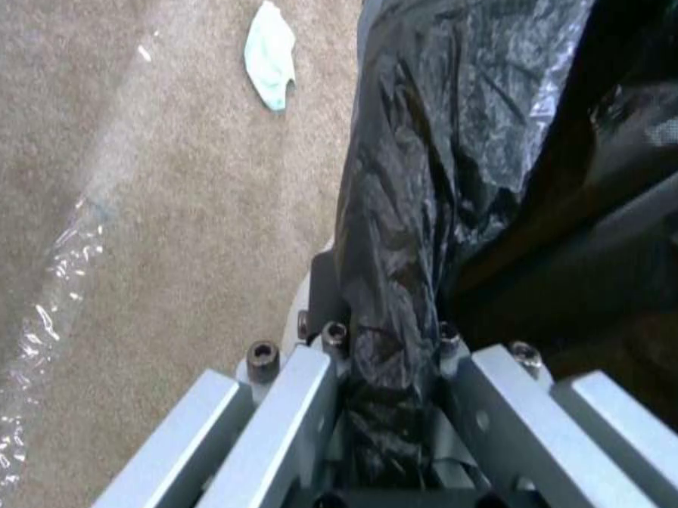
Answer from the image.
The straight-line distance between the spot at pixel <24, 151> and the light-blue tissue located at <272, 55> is 29.9 cm.
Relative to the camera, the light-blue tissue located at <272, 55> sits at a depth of 51.1 cm.
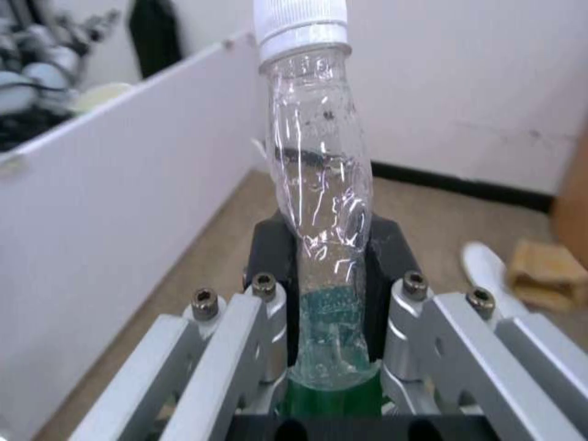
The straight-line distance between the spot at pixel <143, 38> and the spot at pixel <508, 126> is 154.9 cm.
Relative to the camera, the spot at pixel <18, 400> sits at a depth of 59.3 cm.
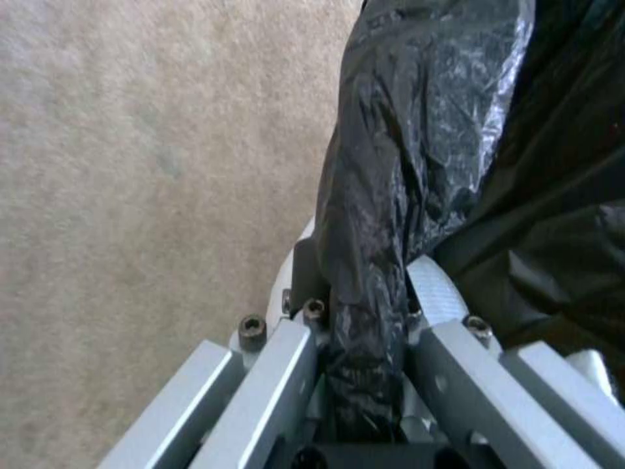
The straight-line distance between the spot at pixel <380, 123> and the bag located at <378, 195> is 1.7 cm.
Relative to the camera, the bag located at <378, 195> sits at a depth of 9.4 cm.
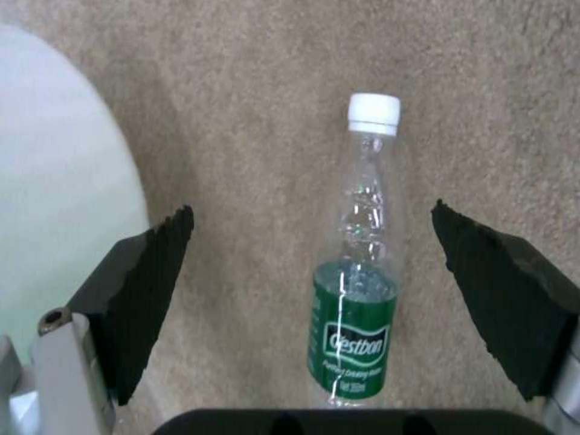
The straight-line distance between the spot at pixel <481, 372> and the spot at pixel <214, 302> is 24.5 cm.
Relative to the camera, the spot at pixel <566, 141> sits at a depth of 17.5 cm.
